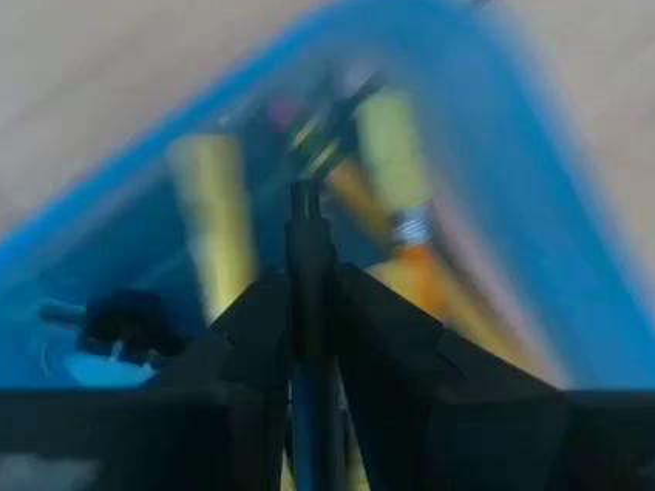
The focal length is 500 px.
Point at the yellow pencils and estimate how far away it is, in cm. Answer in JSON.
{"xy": [213, 229], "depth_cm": 11.7}
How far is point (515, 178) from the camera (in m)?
0.134
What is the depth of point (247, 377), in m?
0.062
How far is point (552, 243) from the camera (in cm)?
13.9
